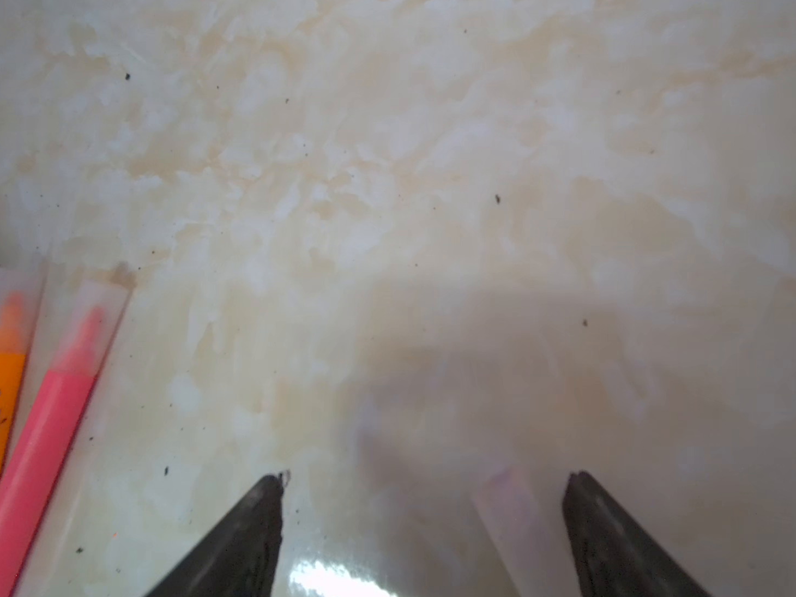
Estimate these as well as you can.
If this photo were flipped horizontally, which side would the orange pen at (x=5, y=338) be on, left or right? right
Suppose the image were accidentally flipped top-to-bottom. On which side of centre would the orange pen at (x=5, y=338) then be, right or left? left
